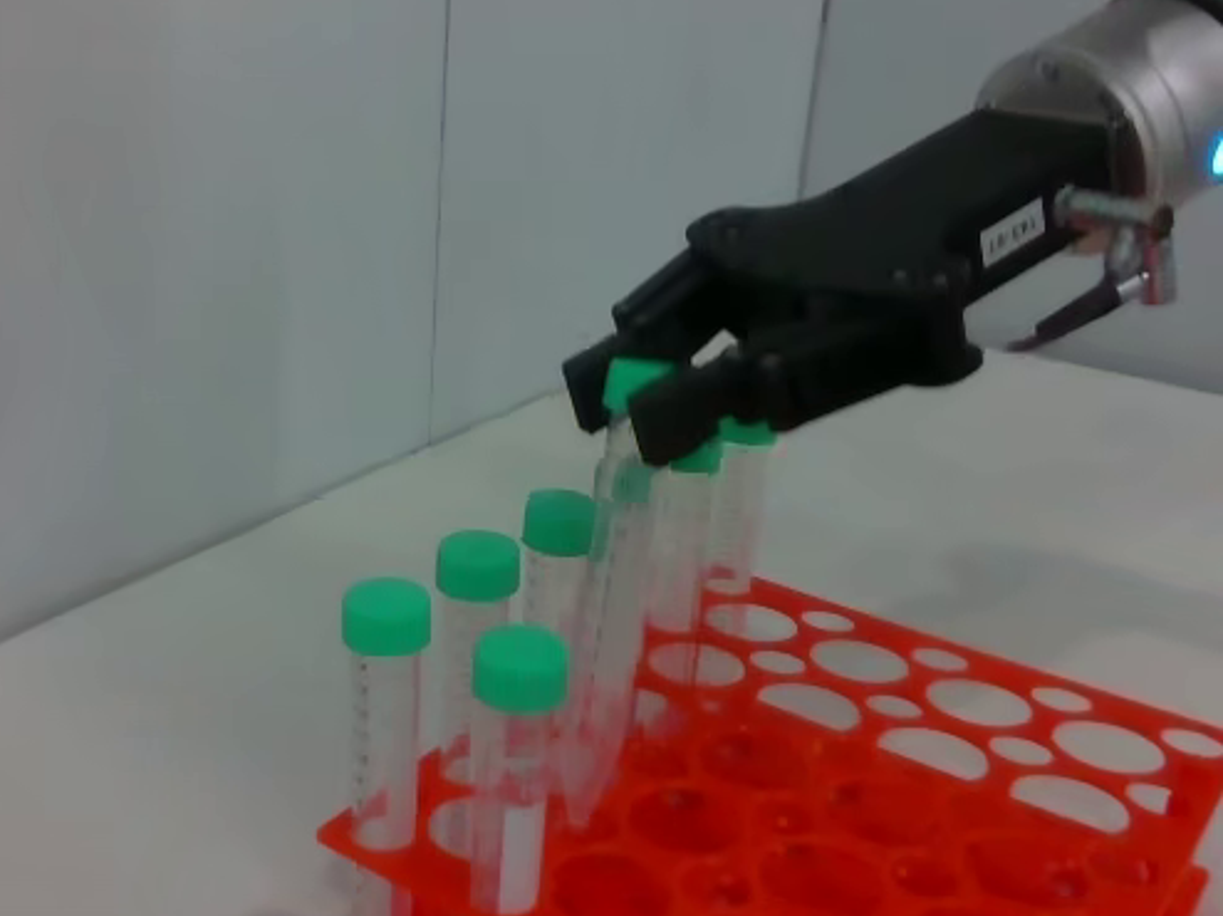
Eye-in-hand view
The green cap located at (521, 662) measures 2.0 centimeters across.
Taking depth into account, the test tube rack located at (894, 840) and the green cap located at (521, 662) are 13.2 centimeters apart.
